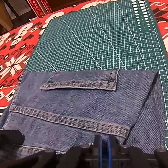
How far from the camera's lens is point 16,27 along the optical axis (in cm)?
223.8

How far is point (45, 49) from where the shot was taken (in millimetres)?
389

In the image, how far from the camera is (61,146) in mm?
181

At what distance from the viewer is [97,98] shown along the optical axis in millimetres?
201

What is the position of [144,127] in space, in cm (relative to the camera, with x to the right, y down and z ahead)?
(6.7, 4.8, 16.8)

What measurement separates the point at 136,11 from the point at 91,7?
15.0cm

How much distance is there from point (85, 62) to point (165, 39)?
0.15 m

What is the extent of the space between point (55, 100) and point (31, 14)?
234.8 centimetres

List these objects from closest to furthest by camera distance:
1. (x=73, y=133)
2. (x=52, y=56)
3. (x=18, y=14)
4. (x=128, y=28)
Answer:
(x=73, y=133), (x=128, y=28), (x=52, y=56), (x=18, y=14)

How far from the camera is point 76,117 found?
0.20 meters

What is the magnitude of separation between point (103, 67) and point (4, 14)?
2630mm

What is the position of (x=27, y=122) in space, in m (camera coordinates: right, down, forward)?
(-0.084, 0.055, 0.228)

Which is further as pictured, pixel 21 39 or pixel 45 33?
pixel 21 39

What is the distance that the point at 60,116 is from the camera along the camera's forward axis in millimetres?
211

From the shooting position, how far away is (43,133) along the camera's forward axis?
0.20 meters

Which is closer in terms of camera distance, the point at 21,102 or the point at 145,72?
the point at 145,72

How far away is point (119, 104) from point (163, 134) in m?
0.06

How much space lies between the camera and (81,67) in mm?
294

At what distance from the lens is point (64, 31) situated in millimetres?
413

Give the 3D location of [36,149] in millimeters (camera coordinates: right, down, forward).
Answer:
(-63, 82, 194)

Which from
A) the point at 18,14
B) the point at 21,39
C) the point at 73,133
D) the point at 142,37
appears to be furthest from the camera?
the point at 18,14

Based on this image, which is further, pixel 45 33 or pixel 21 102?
pixel 45 33

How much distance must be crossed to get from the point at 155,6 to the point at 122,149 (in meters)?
0.37
